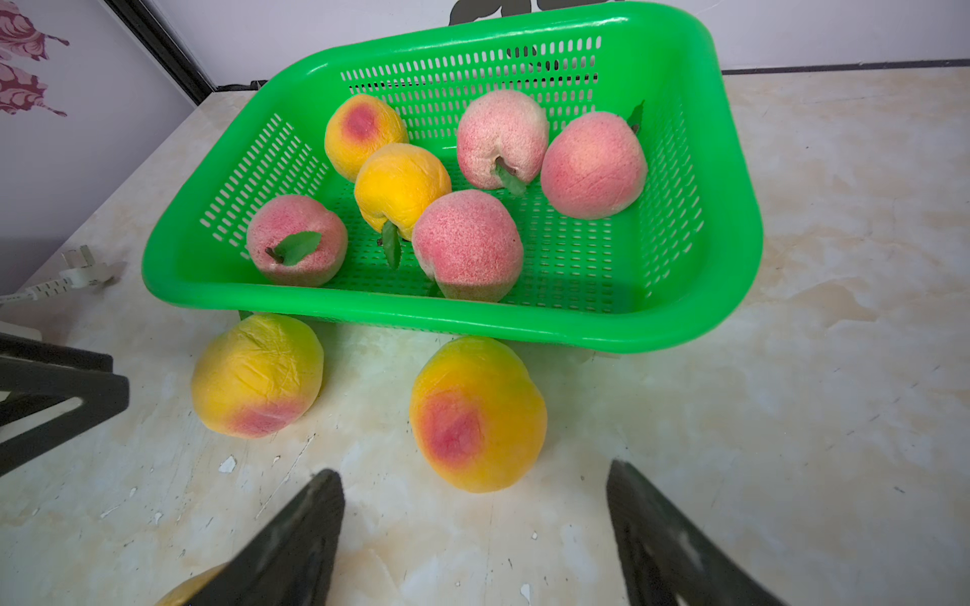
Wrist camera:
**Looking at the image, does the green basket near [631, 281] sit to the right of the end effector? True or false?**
true

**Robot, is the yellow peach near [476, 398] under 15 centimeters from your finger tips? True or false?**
true

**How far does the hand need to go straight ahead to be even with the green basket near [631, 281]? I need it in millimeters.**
roughly 168 millimeters

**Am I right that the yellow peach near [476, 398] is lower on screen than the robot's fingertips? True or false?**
false

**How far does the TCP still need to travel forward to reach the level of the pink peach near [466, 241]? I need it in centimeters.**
roughly 14.5 centimeters

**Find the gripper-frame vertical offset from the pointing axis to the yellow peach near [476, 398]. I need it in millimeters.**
down 32 millimeters

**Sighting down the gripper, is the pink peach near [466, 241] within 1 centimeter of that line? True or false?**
false

